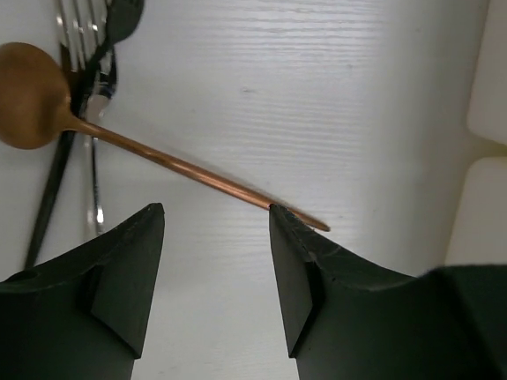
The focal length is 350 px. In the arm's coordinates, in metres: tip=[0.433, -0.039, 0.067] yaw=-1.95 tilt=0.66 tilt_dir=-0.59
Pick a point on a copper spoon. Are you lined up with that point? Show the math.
Copper spoon: at (22, 86)
Where the gripper would land if it went straight down: (203, 181)
Gap right in the image ≈ -0.084 m
Gap up in the image ≈ 0.054 m
Image right, in the arm's axes = (cos(yaw), sin(yaw)) = (cos(-1.95), sin(-1.95)) = (-0.370, -0.929)
Image up, in the arm's axes = (-sin(yaw), cos(yaw)) = (0.929, -0.370)
Move = gap right × image right + gap up × image up = -0.084 × (-0.370, -0.929) + 0.054 × (0.929, -0.370) = (0.081, 0.058) m
New position = tip + move = (0.433, -0.039) + (0.081, 0.058) = (0.514, 0.019) m
Length of the move = √(0.081² + 0.058²) = 0.100 m
Lined up (within 0.02 m)? 0.100 ≥ 0.02, so no
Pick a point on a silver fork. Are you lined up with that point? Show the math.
Silver fork: at (88, 26)
Where the gripper would land if it went straight down: (203, 181)
Gap right in the image ≈ -0.054 m
Gap up in the image ≈ 0.081 m
Image right, in the arm's axes = (cos(yaw), sin(yaw)) = (cos(-1.95), sin(-1.95)) = (-0.370, -0.929)
Image up, in the arm's axes = (-sin(yaw), cos(yaw)) = (0.929, -0.370)
Move = gap right × image right + gap up × image up = -0.054 × (-0.370, -0.929) + 0.081 × (0.929, -0.370) = (0.095, 0.020) m
New position = tip + move = (0.433, -0.039) + (0.095, 0.020) = (0.528, -0.019) m
Length of the move = √(0.095² + 0.020²) = 0.097 m
Lined up (within 0.02 m)? 0.097 ≥ 0.02, so no
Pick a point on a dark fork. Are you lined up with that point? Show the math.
Dark fork: at (128, 0)
Where the gripper would land if it went straight down: (203, 181)
Gap right in the image ≈ -0.033 m
Gap up in the image ≈ 0.092 m
Image right, in the arm's axes = (cos(yaw), sin(yaw)) = (cos(-1.95), sin(-1.95)) = (-0.370, -0.929)
Image up, in the arm's axes = (-sin(yaw), cos(yaw)) = (0.929, -0.370)
Move = gap right × image right + gap up × image up = -0.033 × (-0.370, -0.929) + 0.092 × (0.929, -0.370) = (0.098, -0.003) m
New position = tip + move = (0.433, -0.039) + (0.098, -0.003) = (0.531, -0.042) m
Length of the move = √(0.098² + (-0.003)²) = 0.098 m
Lined up (within 0.02 m)? 0.098 ≥ 0.02, so no
